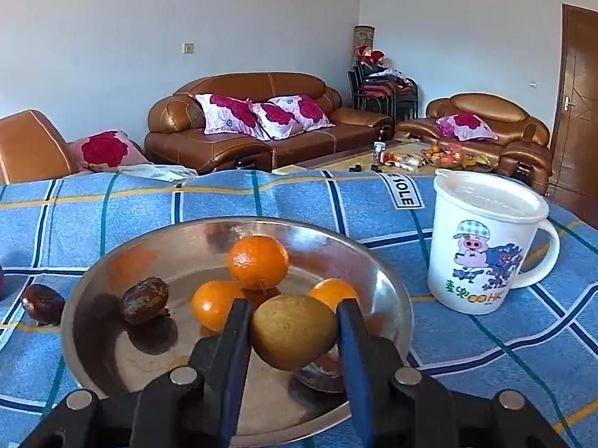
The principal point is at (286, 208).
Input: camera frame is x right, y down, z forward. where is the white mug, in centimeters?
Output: (13.6, 0.0, 21.5)
